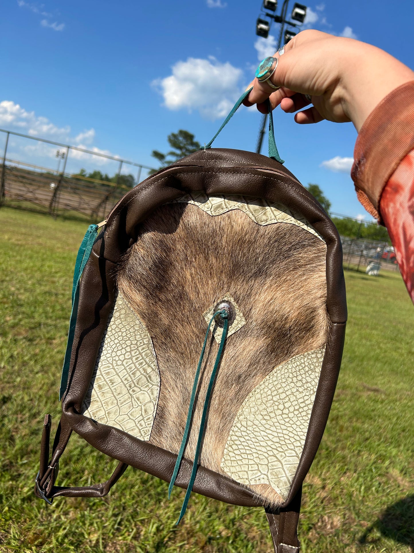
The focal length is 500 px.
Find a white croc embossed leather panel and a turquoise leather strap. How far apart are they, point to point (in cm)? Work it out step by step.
White croc embossed leather panel: pixel (249, 208), depth ≈ 44.1 cm
Turquoise leather strap: pixel (75, 299), depth ≈ 46.8 cm
Gap in the image plane ≈ 18.1 cm
Depth gap = 46.8 - 44.1 = 2.7 cm
Distance = √(gap in the image plane² + depth gap²) = √(18.1² + 2.7²) = 18.3 cm
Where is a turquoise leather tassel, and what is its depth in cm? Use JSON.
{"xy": [203, 416], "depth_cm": 45.5}
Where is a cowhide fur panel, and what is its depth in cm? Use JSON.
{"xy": [199, 281], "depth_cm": 44.9}
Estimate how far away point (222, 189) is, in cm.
43.7
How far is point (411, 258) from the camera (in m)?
0.299
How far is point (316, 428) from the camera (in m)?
0.438
